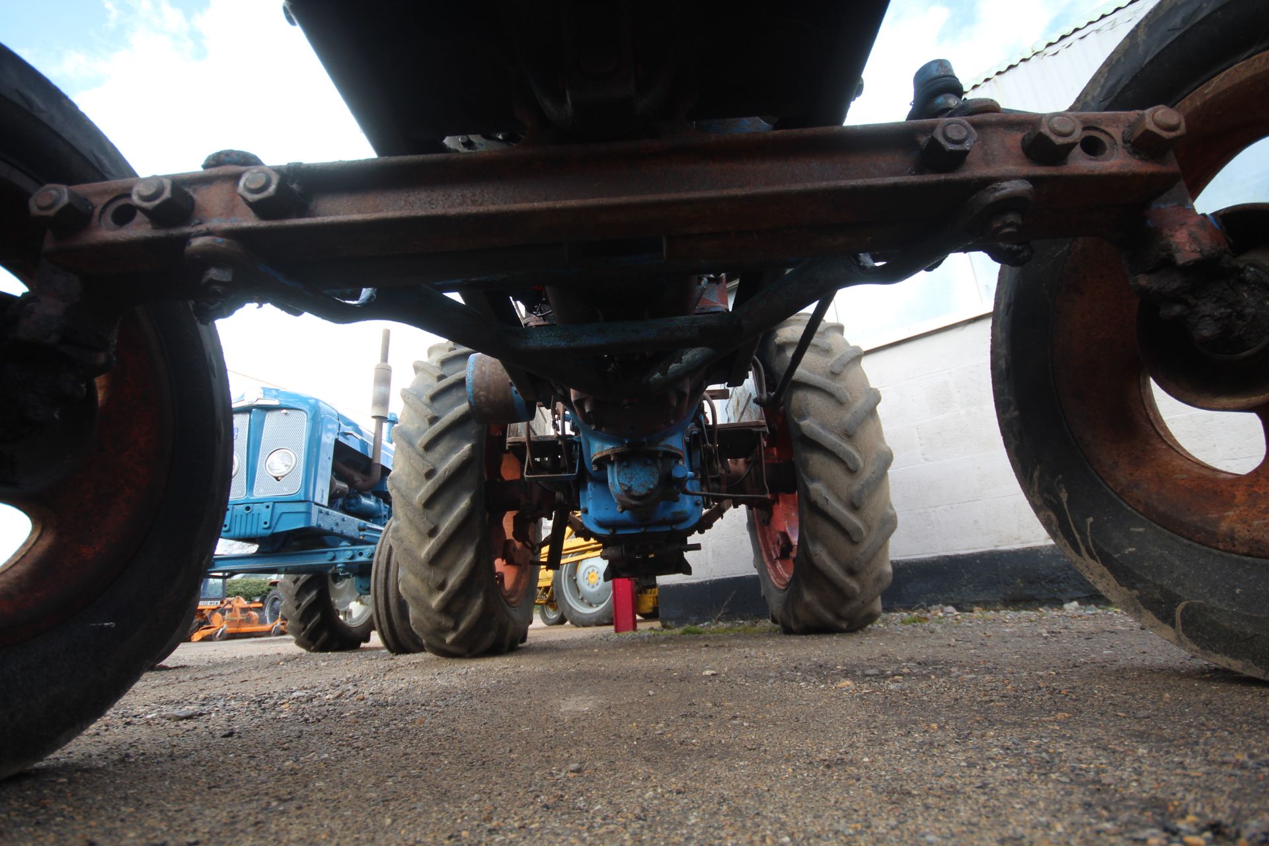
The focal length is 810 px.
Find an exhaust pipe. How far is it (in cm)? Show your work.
Pixel: (379, 414)
Endpoints: (368, 490), (388, 328)
Size in the image = √((388 − 368)² + (490 − 328)²) = 163 px
Physical size ≈ 90.2 cm
Distance = focal length × physical size / size in the image = 810 × 90.2 / 163 = 448.2 cm
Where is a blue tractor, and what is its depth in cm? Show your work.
Pixel: (310, 509)
Endpoints: (302, 394), (320, 651)
Size in the image = √((320 − 302)² + (651 − 394)²) = 258 px
Physical size ≈ 145.6 cm
Distance = focal length × physical size / size in the image = 810 × 145.6 / 258 = 457.1 cm
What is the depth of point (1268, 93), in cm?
128.0
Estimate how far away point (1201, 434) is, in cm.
289.3
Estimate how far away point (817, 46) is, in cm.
123.1
